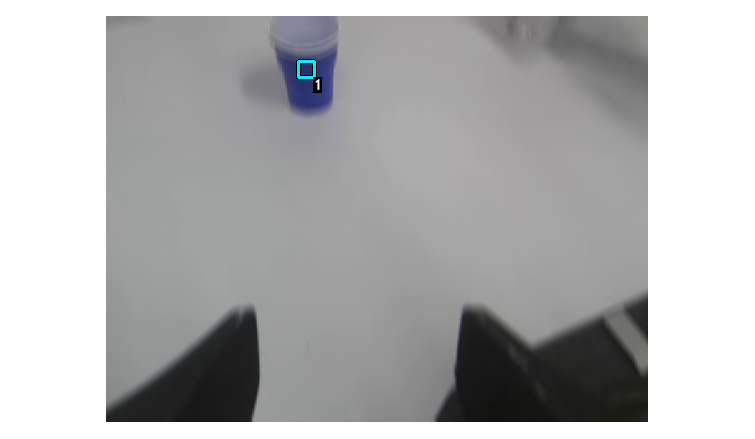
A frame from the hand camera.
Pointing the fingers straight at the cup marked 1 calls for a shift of 1.8 in to the left and 2.0 in up.
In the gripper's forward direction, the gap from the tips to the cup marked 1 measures 14.7 in.
